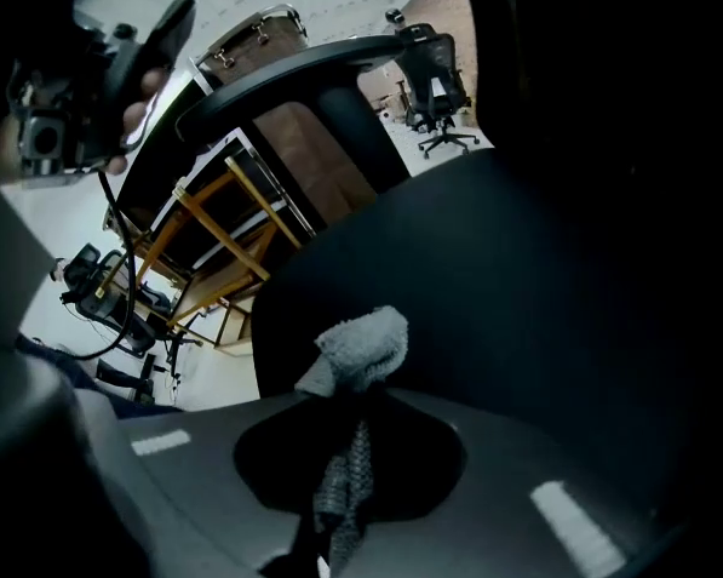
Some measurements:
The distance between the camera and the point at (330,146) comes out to 572 mm.
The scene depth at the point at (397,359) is 104 mm.
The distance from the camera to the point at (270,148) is 507 mm.
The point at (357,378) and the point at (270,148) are 747 mm apart.
